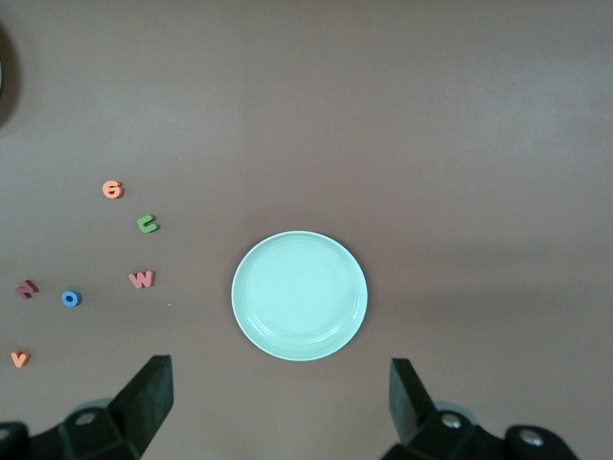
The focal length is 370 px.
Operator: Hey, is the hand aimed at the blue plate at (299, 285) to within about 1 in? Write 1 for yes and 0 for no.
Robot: 0
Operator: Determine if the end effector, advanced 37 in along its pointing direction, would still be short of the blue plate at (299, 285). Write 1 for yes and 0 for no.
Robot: 0
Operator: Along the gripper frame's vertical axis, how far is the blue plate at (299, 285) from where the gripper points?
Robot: down by 2.6 in
